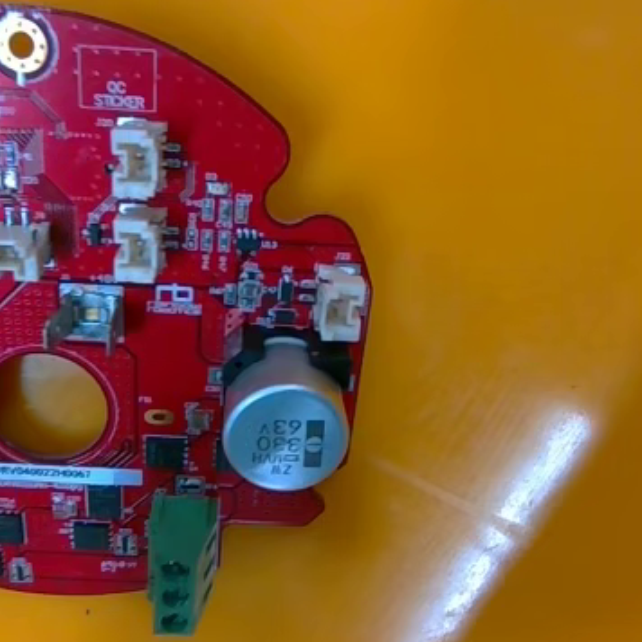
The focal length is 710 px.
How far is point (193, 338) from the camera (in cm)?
10.0
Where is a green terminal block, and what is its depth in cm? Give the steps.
Pixel: (183, 540)
Edges: (183, 496), (183, 633)
Span in the image = 633 - 496 = 137 px
True span: about 2.0 cm
Depth = focal length * true span / span in the image = 710 * 2.0 / 137 = 10.4 cm
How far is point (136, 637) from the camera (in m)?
0.13
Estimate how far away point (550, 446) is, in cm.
11.8
